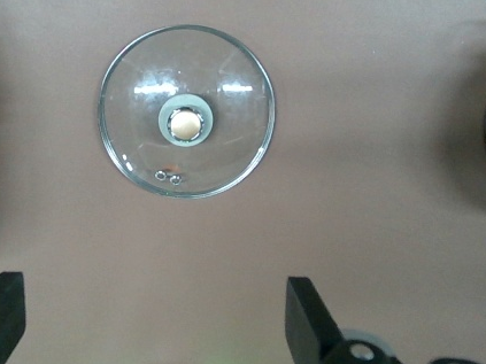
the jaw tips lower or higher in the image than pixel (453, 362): Higher.
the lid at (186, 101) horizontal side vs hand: Right.
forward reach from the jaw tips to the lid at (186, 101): 410 millimeters.
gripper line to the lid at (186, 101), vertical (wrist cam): Up: 66 millimeters.
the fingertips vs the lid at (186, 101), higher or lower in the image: Lower.
